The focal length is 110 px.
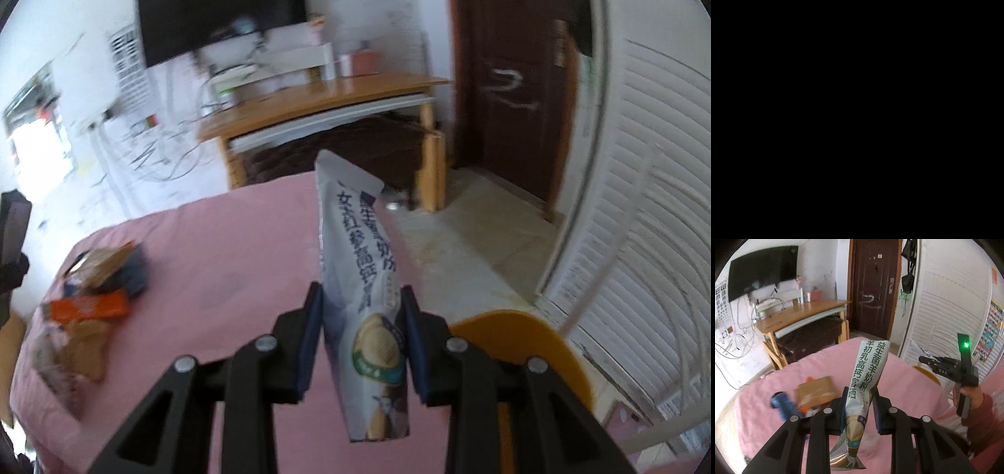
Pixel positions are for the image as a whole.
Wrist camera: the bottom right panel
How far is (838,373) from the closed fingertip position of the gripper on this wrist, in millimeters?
189

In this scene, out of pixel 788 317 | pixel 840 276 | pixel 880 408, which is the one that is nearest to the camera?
pixel 880 408

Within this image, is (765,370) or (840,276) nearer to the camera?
(765,370)

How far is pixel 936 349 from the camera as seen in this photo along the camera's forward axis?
1.849ft

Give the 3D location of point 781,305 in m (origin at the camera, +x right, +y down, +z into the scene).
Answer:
(-1.030, -0.742, 1.042)

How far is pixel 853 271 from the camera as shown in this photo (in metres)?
1.441

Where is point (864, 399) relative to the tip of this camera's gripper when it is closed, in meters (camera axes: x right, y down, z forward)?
(0.004, -0.004, -0.042)

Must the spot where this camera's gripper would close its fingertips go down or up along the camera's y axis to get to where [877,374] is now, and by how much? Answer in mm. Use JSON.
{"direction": "up", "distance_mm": 24}

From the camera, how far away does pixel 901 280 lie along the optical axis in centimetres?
118.2

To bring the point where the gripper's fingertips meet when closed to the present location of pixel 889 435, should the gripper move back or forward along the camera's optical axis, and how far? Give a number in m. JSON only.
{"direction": "forward", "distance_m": 0.049}

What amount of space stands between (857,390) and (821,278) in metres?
1.999

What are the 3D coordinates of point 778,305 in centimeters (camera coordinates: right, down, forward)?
(-105.1, -73.0, 99.6)

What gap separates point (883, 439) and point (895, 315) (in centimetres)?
168.9

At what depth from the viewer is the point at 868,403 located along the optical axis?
0.089 metres

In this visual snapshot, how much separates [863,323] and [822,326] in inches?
37.53

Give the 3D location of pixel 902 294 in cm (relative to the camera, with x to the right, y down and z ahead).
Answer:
(61.3, -96.9, 128.1)

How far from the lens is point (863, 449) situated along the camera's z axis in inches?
6.25

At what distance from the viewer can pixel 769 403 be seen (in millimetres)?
199

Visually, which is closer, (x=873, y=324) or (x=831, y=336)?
(x=831, y=336)

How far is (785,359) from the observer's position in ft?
2.711

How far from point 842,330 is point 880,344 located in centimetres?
150.2

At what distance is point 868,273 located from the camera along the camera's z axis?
136.7cm

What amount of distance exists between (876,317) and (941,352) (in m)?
1.454

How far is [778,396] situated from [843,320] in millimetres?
1421

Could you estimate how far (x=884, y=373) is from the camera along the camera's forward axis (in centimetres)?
31.4

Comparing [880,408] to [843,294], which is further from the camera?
[843,294]

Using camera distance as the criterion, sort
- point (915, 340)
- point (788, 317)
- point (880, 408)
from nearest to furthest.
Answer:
point (880, 408)
point (788, 317)
point (915, 340)
